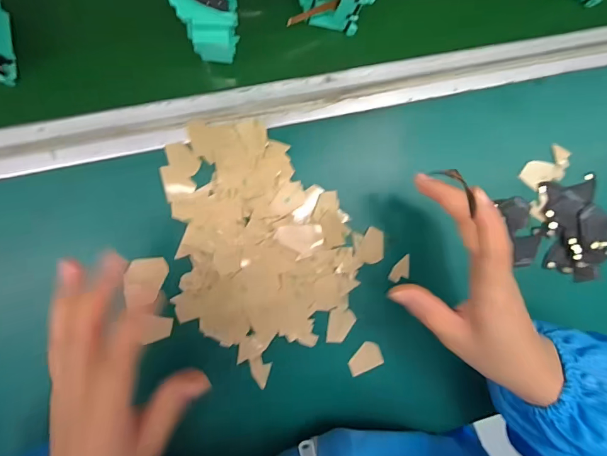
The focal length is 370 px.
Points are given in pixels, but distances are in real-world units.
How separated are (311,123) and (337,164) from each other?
0.139ft

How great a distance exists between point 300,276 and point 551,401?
7.74 inches

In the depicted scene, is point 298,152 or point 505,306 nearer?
point 505,306

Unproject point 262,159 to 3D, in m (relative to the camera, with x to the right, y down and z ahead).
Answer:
(-0.034, -0.059, 0.309)

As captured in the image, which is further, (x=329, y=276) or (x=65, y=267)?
(x=329, y=276)

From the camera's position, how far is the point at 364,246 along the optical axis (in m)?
0.330

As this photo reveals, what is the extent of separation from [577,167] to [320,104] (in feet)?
0.838

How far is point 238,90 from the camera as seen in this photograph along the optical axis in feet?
1.023

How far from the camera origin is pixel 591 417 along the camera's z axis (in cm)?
25.5

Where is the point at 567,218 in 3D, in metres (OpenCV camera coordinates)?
(0.250, -0.010, 0.346)

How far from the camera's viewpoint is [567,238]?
34.8cm

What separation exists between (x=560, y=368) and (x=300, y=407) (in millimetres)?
205

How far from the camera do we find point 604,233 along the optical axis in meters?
0.351

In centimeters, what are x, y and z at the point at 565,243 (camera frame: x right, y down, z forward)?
(24.8, 1.4, 34.9)

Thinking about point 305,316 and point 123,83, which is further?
point 123,83

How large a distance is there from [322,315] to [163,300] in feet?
0.438

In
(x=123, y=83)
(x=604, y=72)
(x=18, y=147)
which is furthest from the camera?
(x=123, y=83)

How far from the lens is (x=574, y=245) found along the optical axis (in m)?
0.348

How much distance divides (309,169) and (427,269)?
5.50 inches

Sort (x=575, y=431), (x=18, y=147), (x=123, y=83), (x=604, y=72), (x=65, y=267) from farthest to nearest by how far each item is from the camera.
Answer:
1. (x=123, y=83)
2. (x=604, y=72)
3. (x=18, y=147)
4. (x=575, y=431)
5. (x=65, y=267)

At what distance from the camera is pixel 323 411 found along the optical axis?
13.43 inches

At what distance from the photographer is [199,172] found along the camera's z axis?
30.8cm

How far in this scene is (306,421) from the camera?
1.117ft
